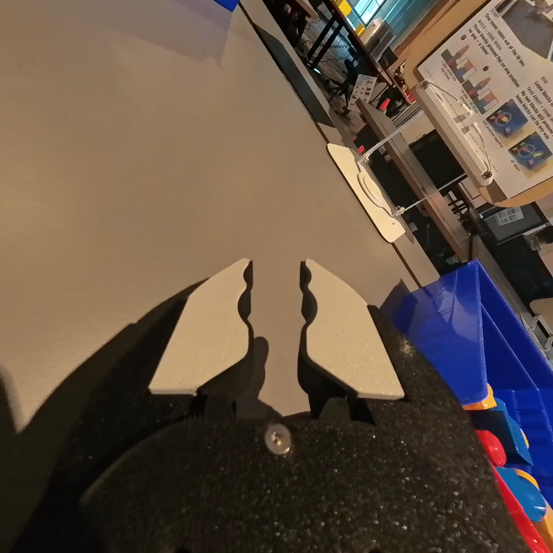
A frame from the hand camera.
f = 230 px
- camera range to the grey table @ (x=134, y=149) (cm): 17.7
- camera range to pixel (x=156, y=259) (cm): 15.2
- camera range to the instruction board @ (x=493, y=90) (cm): 37.7
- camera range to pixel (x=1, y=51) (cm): 14.6
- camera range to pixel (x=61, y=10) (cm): 18.9
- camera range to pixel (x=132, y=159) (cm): 17.1
